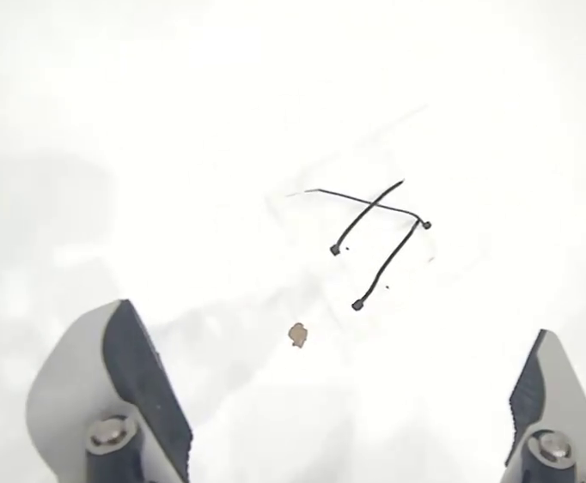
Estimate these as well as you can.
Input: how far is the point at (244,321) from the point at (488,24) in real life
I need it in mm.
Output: 279 millimetres
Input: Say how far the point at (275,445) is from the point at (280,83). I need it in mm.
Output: 207 millimetres
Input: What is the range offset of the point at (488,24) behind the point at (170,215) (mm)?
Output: 93 millimetres
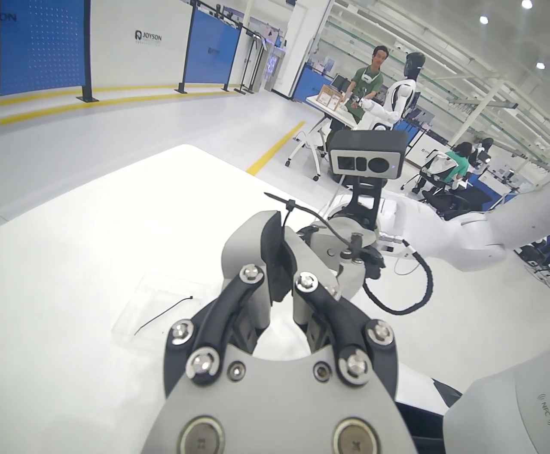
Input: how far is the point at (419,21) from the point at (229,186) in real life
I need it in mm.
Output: 6123 millimetres
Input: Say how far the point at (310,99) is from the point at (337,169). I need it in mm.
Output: 2294 millimetres
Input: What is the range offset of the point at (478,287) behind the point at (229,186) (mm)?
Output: 1679 millimetres
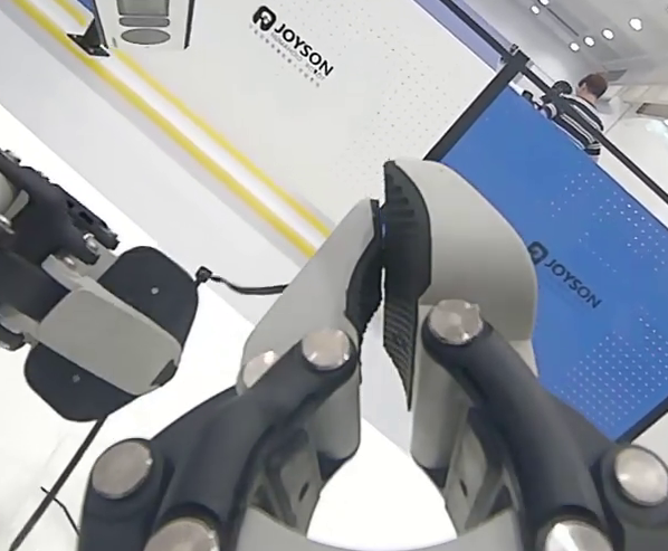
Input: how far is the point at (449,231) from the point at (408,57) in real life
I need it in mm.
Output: 1410 millimetres
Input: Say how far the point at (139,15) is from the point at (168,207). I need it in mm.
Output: 1475 millimetres
